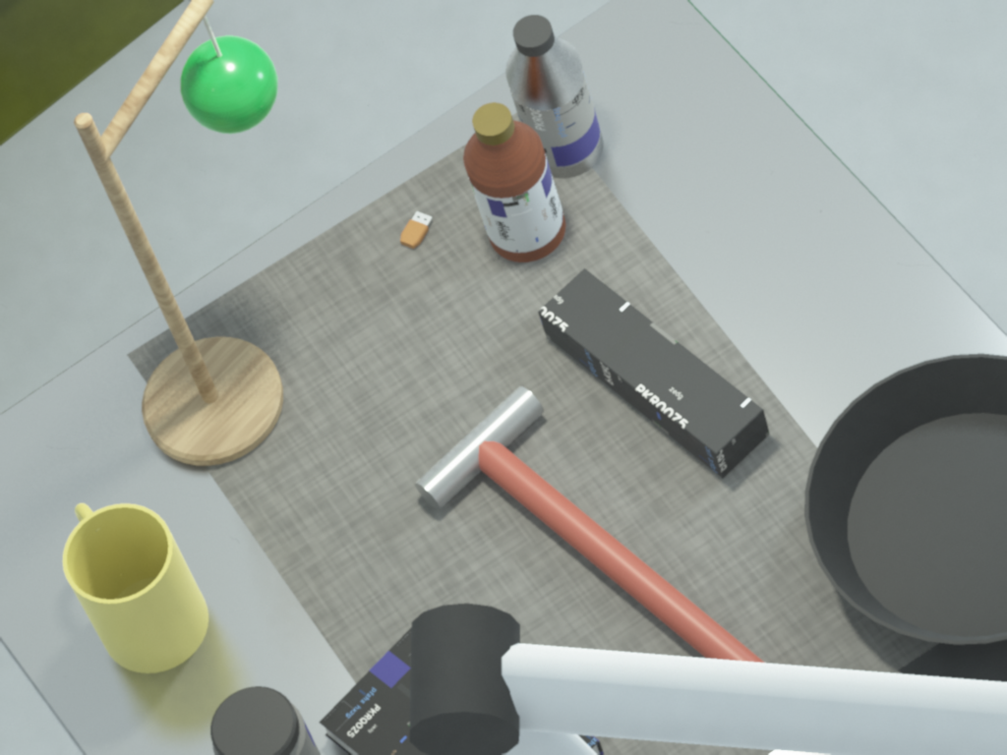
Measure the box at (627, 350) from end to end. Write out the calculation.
True size ≈ 19.7 cm
Edges: (557, 294), (751, 450)
Size in pixels = √((751 − 557)² + (450 − 294)²) = 249 px
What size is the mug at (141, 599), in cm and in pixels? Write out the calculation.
True size ≈ 13.4 cm
Edges: (96, 511), (175, 665)
Size in pixels = √((175 − 96)² + (665 − 511)²) = 173 px
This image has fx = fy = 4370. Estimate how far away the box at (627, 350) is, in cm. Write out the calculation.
Depth = focal length × true size ÷ size in pixels = 4370 × 19.7 ÷ 249 = 345.7 cm
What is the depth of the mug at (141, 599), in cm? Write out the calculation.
Depth = focal length × true size ÷ size in pixels = 4370 × 13.4 ÷ 173 = 338.5 cm
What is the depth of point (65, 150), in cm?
447.0
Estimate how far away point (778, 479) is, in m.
3.245
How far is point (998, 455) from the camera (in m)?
3.218
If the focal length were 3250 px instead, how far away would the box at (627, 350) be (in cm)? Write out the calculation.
Depth = focal length × true size ÷ size in pixels = 3250 × 19.7 ÷ 249 = 257.1 cm
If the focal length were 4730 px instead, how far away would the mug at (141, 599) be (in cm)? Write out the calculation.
Depth = focal length × true size ÷ size in pixels = 4730 × 13.4 ÷ 173 = 366.4 cm
